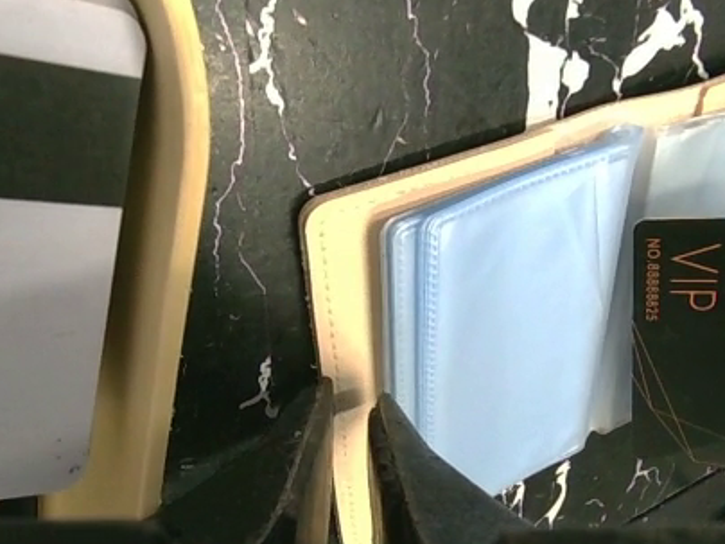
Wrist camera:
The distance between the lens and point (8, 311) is 6.8 cm.
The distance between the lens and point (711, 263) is 16.2 cm.
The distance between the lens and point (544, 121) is 15.0 cm.
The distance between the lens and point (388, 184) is 13.0 cm.
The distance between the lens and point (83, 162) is 6.6 cm.
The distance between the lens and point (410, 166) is 13.7 cm.
